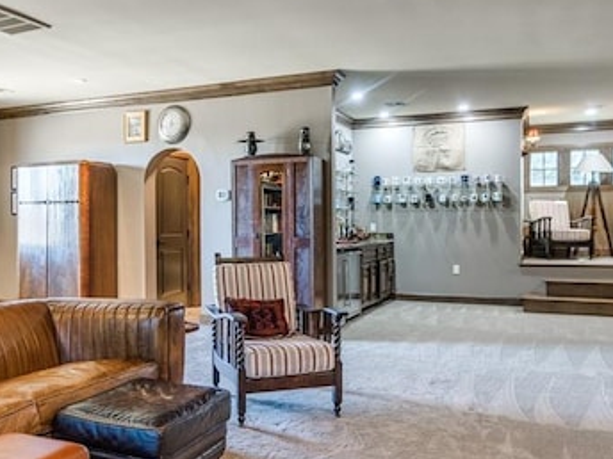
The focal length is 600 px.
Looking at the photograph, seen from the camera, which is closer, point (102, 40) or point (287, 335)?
point (287, 335)

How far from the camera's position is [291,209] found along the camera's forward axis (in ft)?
19.6

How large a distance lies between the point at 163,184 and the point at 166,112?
1101 mm

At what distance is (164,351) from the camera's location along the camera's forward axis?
126 inches

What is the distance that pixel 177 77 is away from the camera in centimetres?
621

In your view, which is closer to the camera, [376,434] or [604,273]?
[376,434]

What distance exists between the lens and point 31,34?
4684mm

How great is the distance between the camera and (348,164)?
7.61 meters

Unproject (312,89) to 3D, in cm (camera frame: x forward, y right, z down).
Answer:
(625, 5, -145)

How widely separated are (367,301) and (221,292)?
3.86 metres

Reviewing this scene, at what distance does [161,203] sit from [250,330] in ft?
13.5

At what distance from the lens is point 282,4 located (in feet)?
13.6

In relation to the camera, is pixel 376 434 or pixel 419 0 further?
pixel 419 0

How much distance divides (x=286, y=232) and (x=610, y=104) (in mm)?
4997

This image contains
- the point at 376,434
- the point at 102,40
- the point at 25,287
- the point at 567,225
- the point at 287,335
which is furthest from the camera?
the point at 567,225

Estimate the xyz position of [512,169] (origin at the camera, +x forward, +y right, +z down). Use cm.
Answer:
(823, 274, -80)

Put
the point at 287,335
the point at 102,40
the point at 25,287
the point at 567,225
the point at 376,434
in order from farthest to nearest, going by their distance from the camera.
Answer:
the point at 567,225, the point at 25,287, the point at 102,40, the point at 287,335, the point at 376,434

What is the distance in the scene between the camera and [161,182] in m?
7.57

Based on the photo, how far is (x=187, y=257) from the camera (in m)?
7.98

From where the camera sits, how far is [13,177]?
24.3ft

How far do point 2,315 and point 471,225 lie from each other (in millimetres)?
6633

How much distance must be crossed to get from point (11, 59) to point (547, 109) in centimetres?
678

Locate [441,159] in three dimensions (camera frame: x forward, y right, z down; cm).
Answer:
(856, 187, -99)
